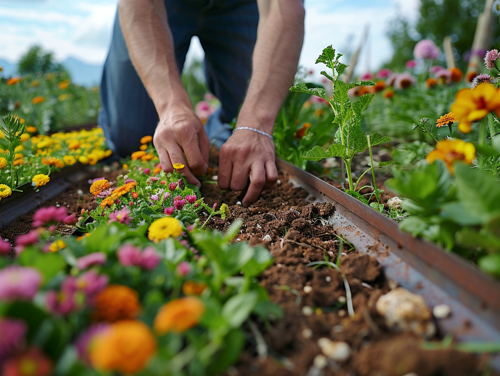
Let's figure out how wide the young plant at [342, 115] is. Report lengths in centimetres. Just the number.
12.3

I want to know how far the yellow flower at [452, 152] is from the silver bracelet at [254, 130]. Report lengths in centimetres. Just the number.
37.7

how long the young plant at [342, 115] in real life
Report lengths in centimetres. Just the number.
22.7

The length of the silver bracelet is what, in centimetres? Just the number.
6.9

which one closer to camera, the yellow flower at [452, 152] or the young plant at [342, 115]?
yellow flower

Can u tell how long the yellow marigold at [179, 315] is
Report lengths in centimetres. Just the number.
4.3

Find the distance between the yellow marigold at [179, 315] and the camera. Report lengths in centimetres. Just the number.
30.4

